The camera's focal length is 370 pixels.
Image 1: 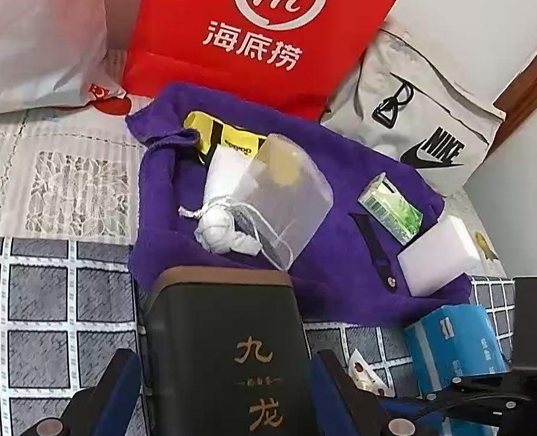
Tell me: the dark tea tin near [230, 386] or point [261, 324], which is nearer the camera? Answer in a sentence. When the dark tea tin near [230, 386] and point [261, 324] are compared by distance to the camera, the closer is the dark tea tin near [230, 386].
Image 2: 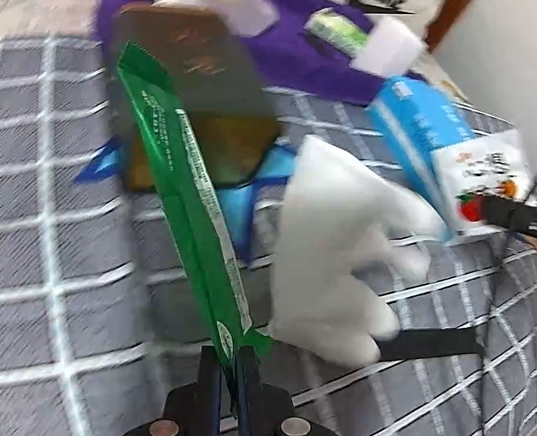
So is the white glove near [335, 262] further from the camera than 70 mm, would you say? Yes
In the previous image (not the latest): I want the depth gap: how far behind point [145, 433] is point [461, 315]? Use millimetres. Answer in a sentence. The offset in depth of point [461, 315] relative to point [145, 433] is 124 mm.
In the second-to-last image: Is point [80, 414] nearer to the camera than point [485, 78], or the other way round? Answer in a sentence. Of point [80, 414] and point [485, 78], the one nearer the lens is point [80, 414].
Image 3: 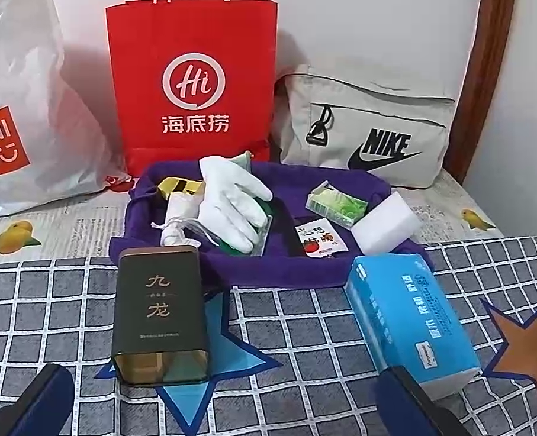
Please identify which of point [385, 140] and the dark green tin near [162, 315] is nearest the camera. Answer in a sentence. Between the dark green tin near [162, 315] and point [385, 140], the nearer to the camera turns out to be the dark green tin near [162, 315].
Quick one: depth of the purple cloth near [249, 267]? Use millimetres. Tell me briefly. The purple cloth near [249, 267] sits 380 mm from the camera.
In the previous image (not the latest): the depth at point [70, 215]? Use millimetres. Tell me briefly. Point [70, 215] sits 167 mm from the camera.
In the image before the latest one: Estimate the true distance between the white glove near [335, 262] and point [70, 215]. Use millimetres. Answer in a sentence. The distance from the white glove near [335, 262] to point [70, 215] is 132 mm.
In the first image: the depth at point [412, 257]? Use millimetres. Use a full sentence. The distance between the camera and point [412, 257] comes out to 362 mm.
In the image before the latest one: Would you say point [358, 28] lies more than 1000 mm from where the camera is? No
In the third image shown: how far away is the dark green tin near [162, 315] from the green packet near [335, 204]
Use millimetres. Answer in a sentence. The distance of the green packet near [335, 204] from the dark green tin near [162, 315] is about 294 mm.
